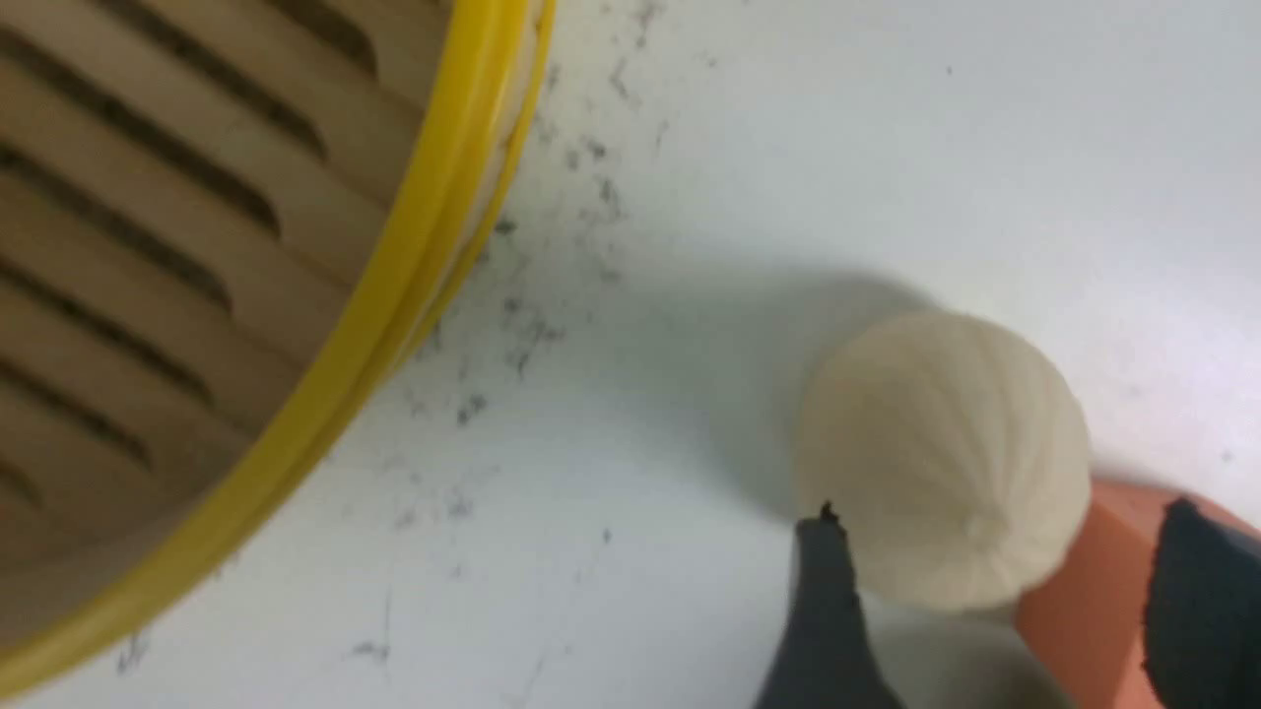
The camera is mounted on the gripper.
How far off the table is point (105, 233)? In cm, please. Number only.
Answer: 2.6
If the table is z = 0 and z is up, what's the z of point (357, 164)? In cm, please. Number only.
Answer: 2.8
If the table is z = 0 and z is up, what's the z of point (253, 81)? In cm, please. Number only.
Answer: 2.7
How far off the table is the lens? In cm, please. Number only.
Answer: 18.1
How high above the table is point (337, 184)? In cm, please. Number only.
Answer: 2.8
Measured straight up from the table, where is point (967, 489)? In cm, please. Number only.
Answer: 4.1
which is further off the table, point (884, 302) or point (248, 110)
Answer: point (248, 110)
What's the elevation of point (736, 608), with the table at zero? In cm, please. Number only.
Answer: 0.0
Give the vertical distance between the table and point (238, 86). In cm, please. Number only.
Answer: 2.5
